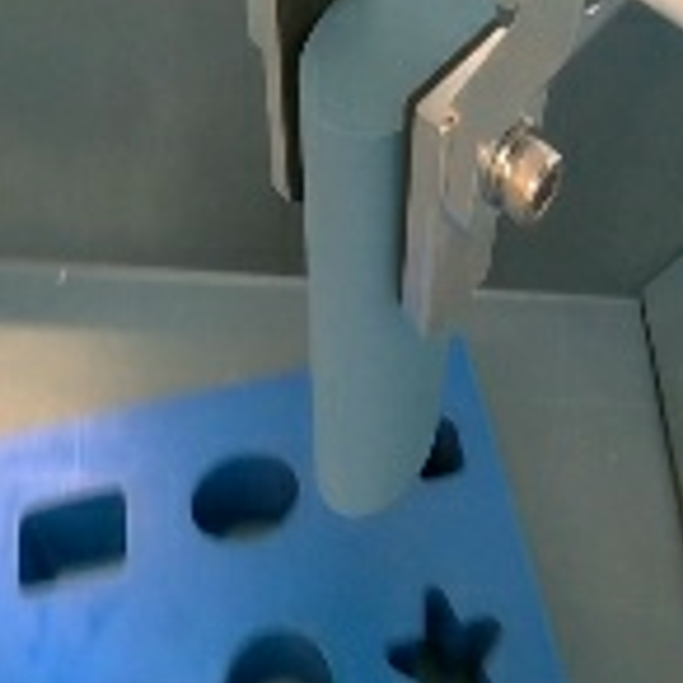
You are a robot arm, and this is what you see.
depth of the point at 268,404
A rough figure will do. The camera is separated from the point at 268,404 by 0.33 m.
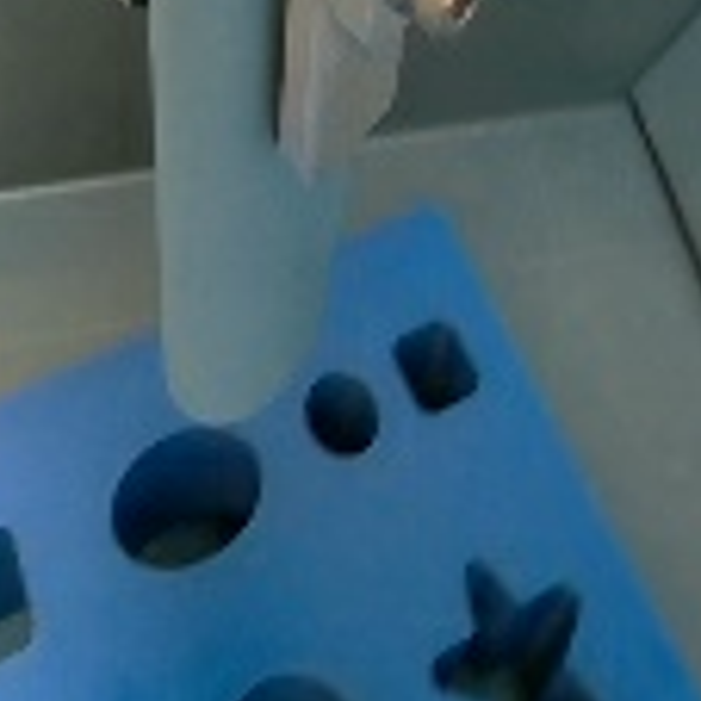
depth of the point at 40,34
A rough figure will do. The camera is separated from the point at 40,34 by 0.35 m.
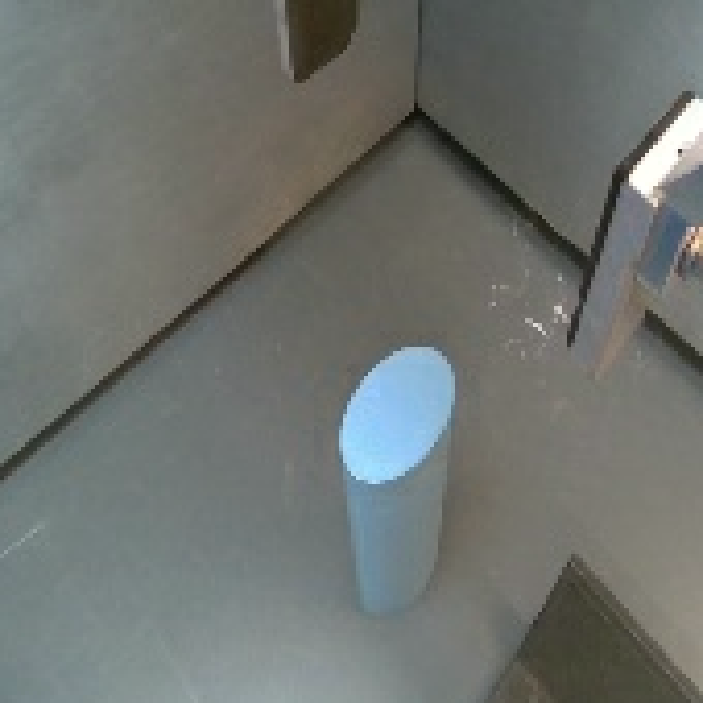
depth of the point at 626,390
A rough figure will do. The camera is separated from the point at 626,390 by 0.32 m.
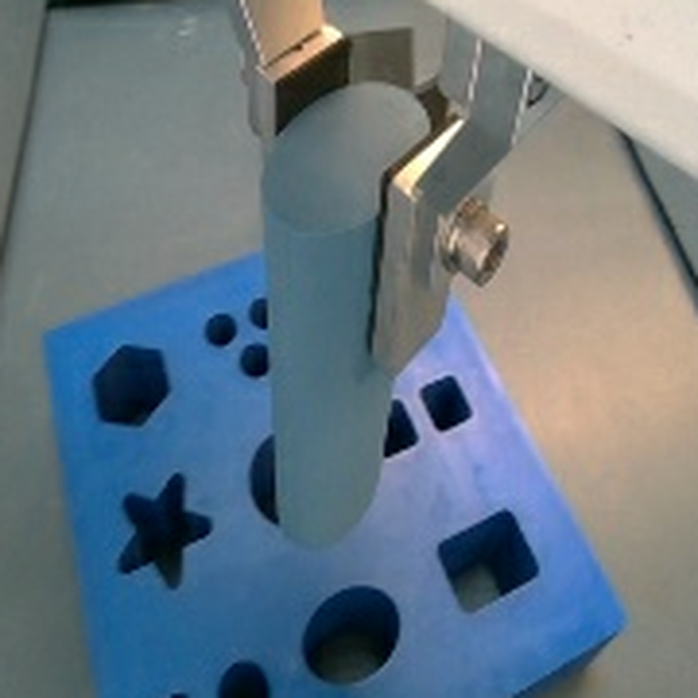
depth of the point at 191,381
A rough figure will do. The camera is separated from the point at 191,381 by 0.32 m.
